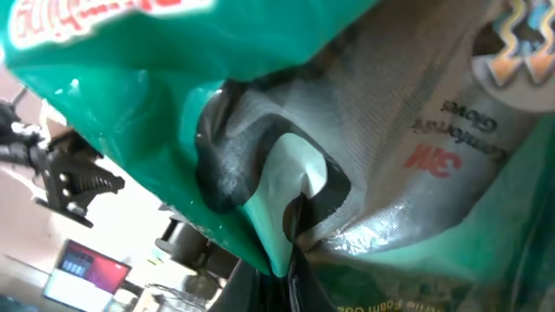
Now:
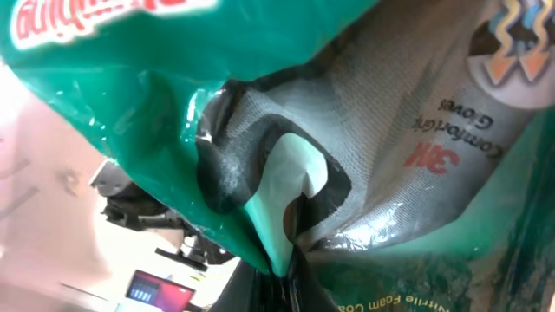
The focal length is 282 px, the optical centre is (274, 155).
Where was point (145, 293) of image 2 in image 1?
[78, 266]
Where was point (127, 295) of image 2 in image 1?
[58, 267]
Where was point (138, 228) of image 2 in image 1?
out of view
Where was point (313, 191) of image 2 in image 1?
moved
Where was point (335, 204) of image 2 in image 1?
moved
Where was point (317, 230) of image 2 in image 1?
moved
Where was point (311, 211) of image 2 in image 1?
moved
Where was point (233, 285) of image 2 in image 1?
on the gripper
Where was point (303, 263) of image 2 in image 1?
on the gripper
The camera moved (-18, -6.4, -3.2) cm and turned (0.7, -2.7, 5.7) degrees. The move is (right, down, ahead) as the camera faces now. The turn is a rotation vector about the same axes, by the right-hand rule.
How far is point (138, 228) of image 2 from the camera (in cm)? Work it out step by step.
In image 1: out of view, so can't triangulate
Depth ~ 37.2 cm
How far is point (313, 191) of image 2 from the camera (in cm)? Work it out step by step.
In image 1: it moved, so can't triangulate
Depth ~ 9.4 cm
